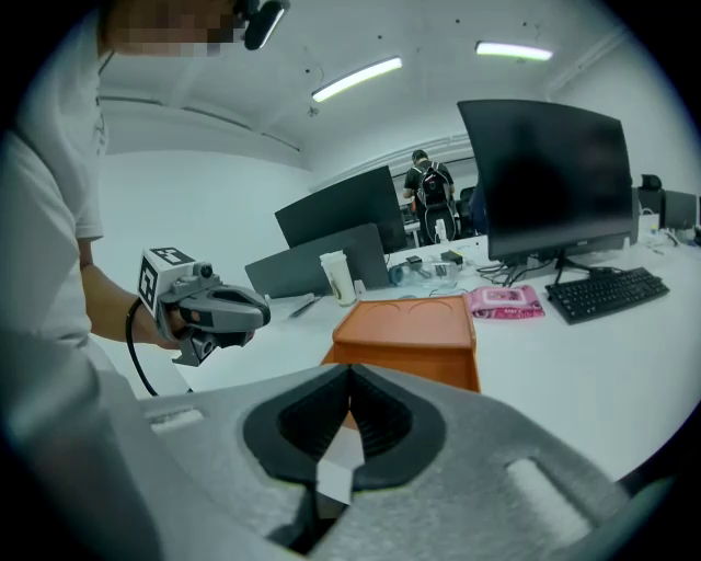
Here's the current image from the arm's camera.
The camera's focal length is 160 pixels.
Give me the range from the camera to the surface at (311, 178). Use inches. Approximately 133.9 inches.
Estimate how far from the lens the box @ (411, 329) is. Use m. Approximately 0.275 metres.
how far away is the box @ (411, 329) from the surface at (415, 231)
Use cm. Around 315.7 centimetres, point to point.
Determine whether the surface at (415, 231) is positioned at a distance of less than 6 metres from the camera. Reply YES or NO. YES.
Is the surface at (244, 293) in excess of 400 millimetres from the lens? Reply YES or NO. NO.
